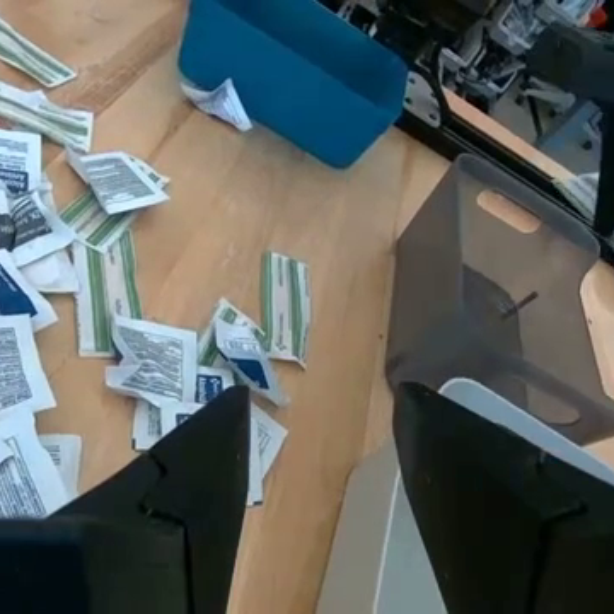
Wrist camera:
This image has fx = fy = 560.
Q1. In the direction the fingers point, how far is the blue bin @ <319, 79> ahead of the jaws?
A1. The approach-axis offset between the TCP and the blue bin @ <319, 79> is 36.0cm.

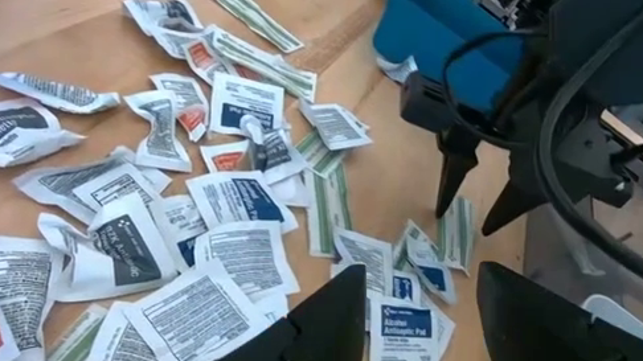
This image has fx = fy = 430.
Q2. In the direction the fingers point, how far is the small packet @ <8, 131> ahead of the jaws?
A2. The approach-axis offset between the TCP and the small packet @ <8, 131> is 12.0cm.

